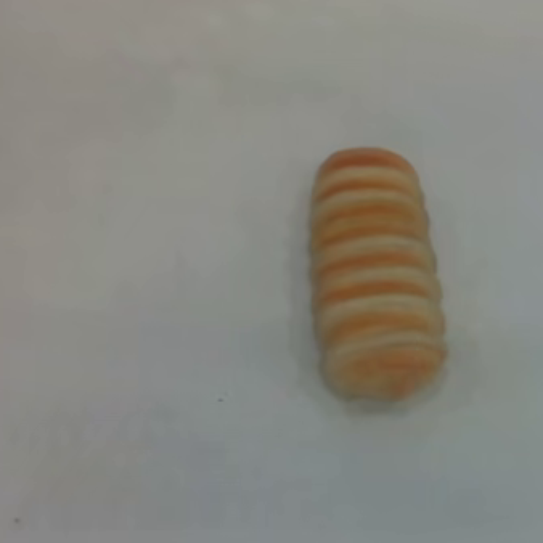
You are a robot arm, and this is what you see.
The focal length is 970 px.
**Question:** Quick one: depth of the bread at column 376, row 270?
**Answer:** 464 millimetres

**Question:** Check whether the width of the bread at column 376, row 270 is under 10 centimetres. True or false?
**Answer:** True

